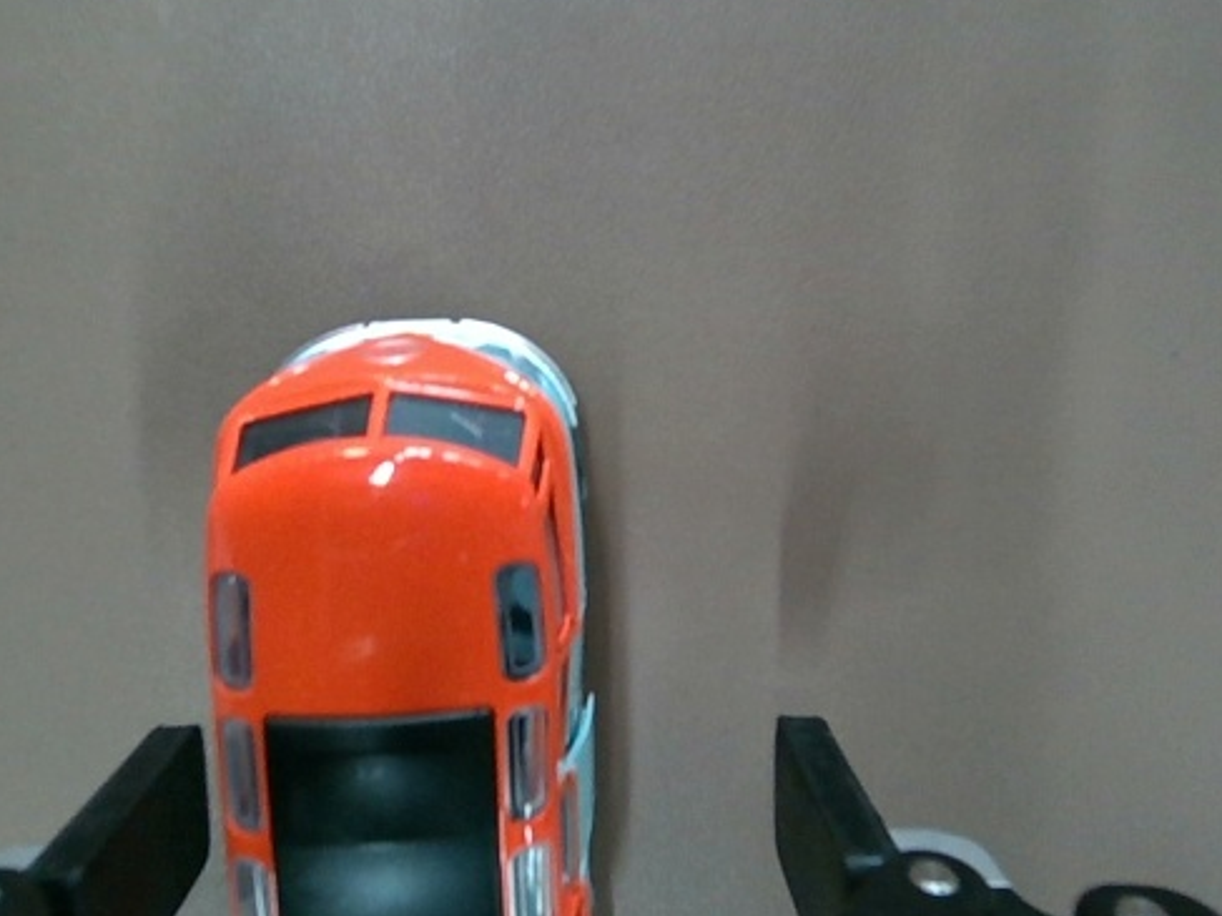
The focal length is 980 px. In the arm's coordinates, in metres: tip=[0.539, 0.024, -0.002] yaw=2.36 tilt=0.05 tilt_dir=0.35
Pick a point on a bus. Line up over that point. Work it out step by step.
Bus: at (395, 641)
Spot straight below the gripper: (496, 742)
Error right in the picture ≈ -0.008 m
Error up in the picture ≈ 0.038 m
Picture right, in the arm's axes = (cos(yaw), sin(yaw)) = (cos(2.36), sin(2.36)) = (-0.710, 0.704)
Picture up, in the arm's axes = (-sin(yaw), cos(yaw)) = (-0.704, -0.710)
Move = error right · picture right + error up · picture up = -0.008 · (-0.710, 0.704) + 0.038 · (-0.704, -0.710) = (-0.021, -0.033) m
Target = tip + move = (0.539, 0.024) + (-0.021, -0.033) = (0.518, -0.009) m
Distance to move = √((-0.021)² + (-0.033)²) = 0.039 m
Lined up before moving (within 0.02 m)? 0.039 ≥ 0.02, so no
